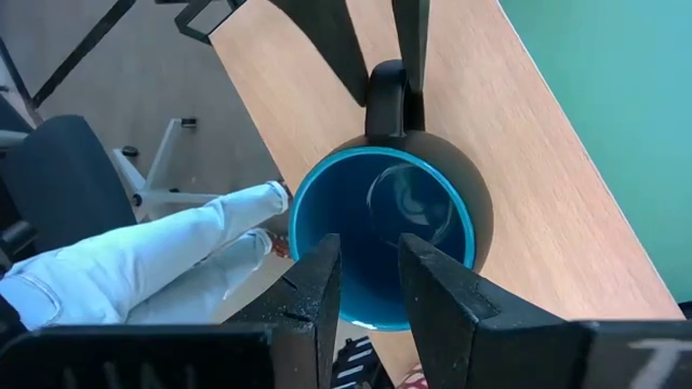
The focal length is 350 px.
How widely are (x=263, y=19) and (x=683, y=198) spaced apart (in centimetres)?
40.3

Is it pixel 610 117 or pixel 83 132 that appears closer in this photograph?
pixel 610 117

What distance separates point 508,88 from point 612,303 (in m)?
0.15

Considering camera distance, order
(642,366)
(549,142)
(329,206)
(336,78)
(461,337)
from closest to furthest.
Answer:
1. (642,366)
2. (461,337)
3. (329,206)
4. (549,142)
5. (336,78)

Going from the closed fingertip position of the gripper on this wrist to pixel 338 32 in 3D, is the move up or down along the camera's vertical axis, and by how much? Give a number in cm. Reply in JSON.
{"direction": "up", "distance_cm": 9.3}

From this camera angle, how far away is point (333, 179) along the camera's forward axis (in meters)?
0.19

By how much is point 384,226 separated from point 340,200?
45 millimetres

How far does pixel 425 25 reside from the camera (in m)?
0.16

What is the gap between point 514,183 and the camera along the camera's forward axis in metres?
0.23

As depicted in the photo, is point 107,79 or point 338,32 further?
point 107,79

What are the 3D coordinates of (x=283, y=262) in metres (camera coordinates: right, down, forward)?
(-0.241, 0.269, 1.399)

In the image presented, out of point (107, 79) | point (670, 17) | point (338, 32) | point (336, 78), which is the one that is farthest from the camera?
point (107, 79)

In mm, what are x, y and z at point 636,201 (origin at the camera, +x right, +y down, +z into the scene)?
(279, 7, 332)

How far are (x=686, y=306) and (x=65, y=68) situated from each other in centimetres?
243.1

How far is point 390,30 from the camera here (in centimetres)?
24.7

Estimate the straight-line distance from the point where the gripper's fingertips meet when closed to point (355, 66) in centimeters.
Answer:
10.1

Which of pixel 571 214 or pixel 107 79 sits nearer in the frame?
pixel 571 214

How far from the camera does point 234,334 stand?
0.114ft

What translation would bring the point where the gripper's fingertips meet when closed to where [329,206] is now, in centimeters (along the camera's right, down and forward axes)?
(-1.9, -1.1, 8.8)

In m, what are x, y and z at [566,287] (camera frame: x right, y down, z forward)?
(0.148, 0.063, 0.233)

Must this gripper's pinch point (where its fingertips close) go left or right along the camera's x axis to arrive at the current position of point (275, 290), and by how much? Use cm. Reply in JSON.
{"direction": "left", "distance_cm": 2.4}

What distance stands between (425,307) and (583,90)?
1.153 feet

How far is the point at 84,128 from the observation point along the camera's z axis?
108.7 cm

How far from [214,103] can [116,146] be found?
654 millimetres

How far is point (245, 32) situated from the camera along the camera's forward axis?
0.28 m

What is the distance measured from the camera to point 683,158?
314mm

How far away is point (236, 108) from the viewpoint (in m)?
1.44
